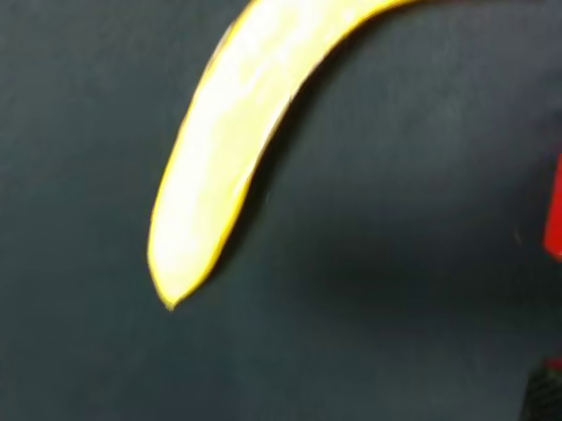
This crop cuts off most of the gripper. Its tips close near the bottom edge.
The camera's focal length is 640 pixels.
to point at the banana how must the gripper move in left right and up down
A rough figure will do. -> Right 12 mm, up 53 mm
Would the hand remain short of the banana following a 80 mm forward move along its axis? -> Yes
